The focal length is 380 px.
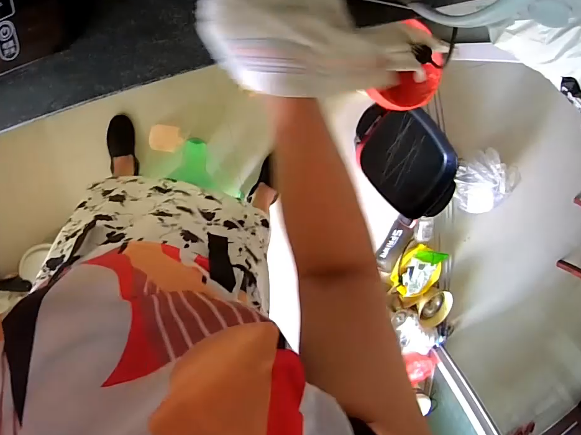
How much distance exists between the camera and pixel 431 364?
5.459 ft

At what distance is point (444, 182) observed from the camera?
1355mm

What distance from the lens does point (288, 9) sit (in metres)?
0.264

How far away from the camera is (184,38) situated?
1.183 ft

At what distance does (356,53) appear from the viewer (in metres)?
0.370

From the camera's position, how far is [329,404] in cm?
22.6

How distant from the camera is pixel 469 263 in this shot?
1529mm
